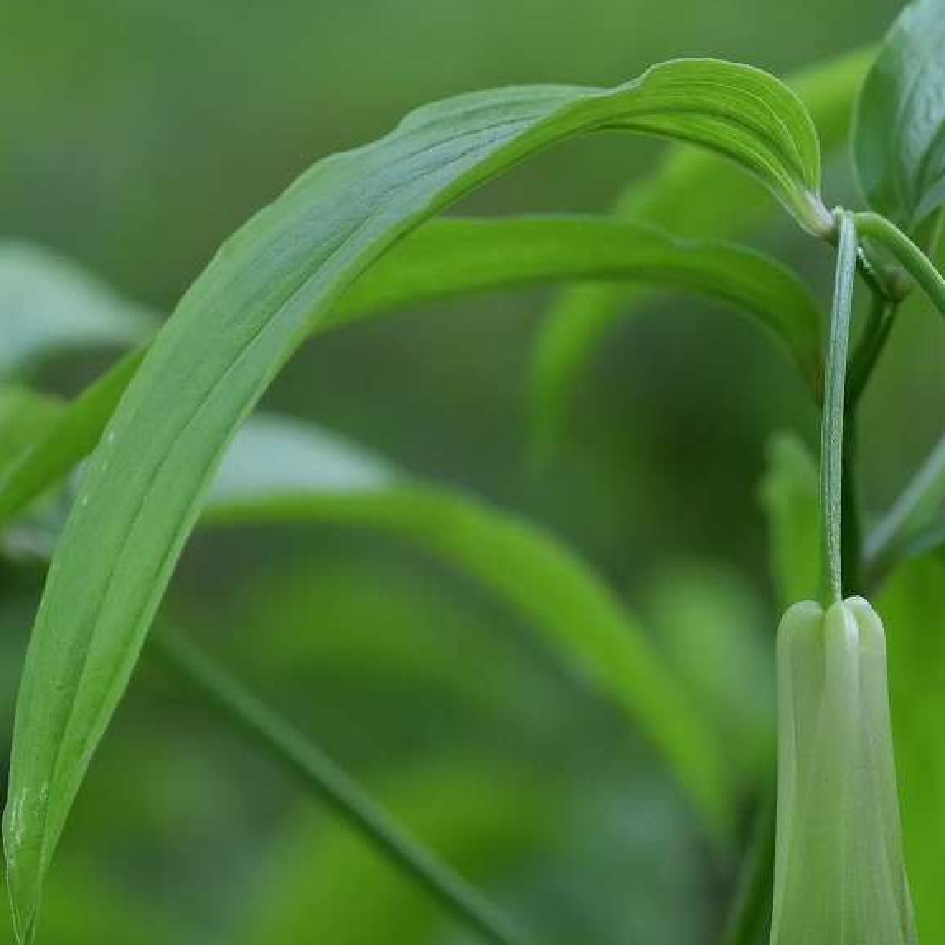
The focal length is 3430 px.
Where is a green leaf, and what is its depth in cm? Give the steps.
Location: (267, 337)
Edges: (5, 820), (709, 60)
Size in the image = √((709 − 5)² + (820 − 60)²) = 1036 px
Actual size ≈ 4.4 cm
Depth = focal length × actual size ÷ size in the image = 3430 × 4.4 ÷ 1036 = 14.6 cm
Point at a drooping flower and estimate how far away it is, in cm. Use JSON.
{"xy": [836, 873], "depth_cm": 15.5}
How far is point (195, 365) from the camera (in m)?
0.145
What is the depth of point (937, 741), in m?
0.205
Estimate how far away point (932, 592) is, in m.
0.198
